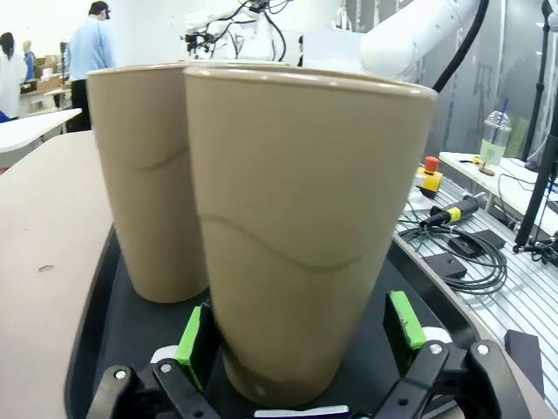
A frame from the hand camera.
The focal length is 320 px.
1. What's the length of the vector from point (466, 199) to point (298, 231)?
A: 78.4 cm
B: 53.2 cm
A: 78.4 cm
2. So how far away from us is point (487, 273) in this picture?
A: 201.8 cm
B: 98.9 cm
C: 48.4 cm
D: 23.7 cm
C: 48.4 cm
3. Give me the range from the camera to point (466, 199).
A: 70.5 cm
B: 40.6 cm
A: 70.5 cm
4. Is point (180, 268) nearer the camera than point (59, 78), or is it the reverse?
A: point (180, 268)
B: point (59, 78)
A: point (180, 268)
5. At what distance from the camera does point (298, 231) appear?
A: 29.0 cm
B: 15.5 cm
C: 8.2 cm
D: 4.4 cm
C: 8.2 cm
6. How far from the camera would you say point (345, 165) is?
A: 10.7 cm
B: 4.8 cm
C: 7.2 cm
C: 7.2 cm
7. What's the camera's distance to point (476, 69)?
A: 249.4 cm
B: 168.2 cm
C: 113.4 cm
D: 76.5 cm
A: 249.4 cm
